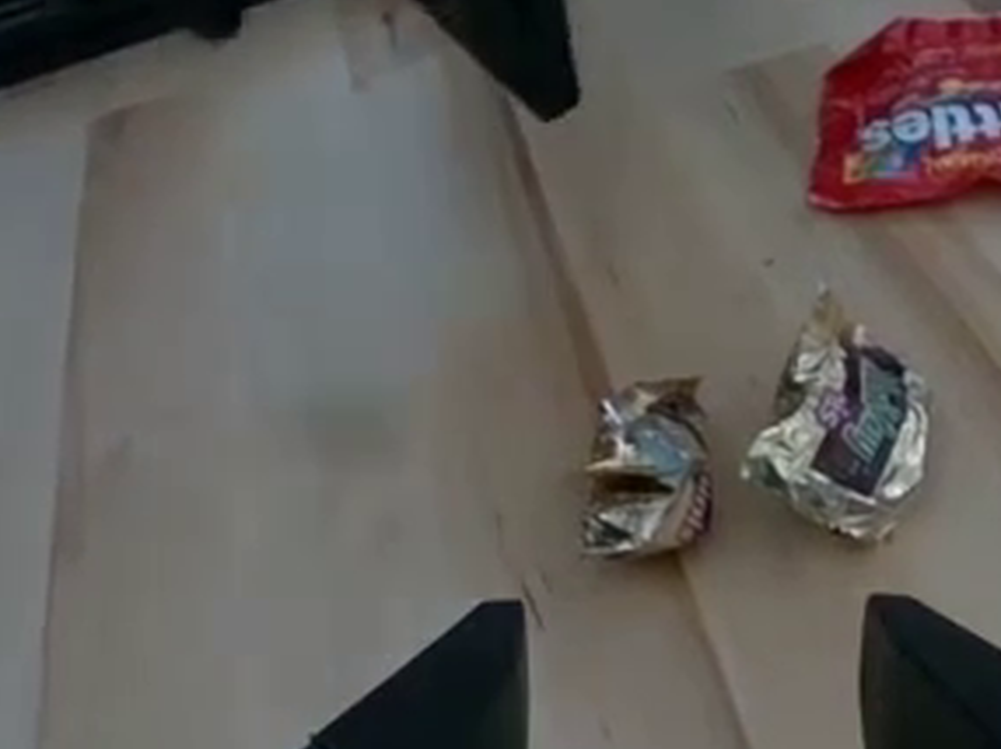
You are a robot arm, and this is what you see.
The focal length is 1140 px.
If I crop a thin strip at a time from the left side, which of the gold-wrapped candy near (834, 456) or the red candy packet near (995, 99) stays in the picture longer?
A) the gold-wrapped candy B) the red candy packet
B) the red candy packet
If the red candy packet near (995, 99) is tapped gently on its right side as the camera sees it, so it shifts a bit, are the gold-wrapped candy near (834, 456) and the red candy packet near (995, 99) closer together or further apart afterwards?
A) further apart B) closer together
B) closer together
